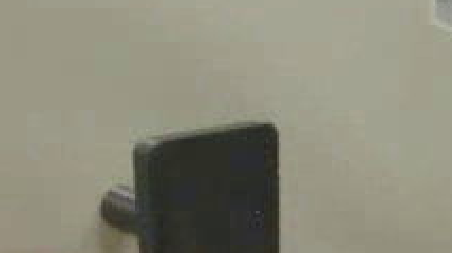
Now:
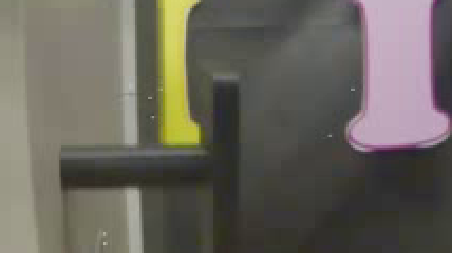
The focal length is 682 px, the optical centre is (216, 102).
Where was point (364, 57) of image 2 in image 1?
out of view
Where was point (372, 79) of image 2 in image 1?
out of view
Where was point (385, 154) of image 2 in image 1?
out of view
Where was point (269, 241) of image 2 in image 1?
out of view
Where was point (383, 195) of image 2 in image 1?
out of view
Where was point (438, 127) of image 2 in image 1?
out of view
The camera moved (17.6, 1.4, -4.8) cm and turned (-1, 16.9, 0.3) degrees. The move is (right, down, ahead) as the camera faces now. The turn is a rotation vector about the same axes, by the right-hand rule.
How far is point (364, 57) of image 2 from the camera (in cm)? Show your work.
In image 1: out of view, so can't triangulate
Depth by eye ≈ 95.3 cm
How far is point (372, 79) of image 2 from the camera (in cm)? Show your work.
In image 1: out of view, so can't triangulate
Depth by eye ≈ 95.7 cm
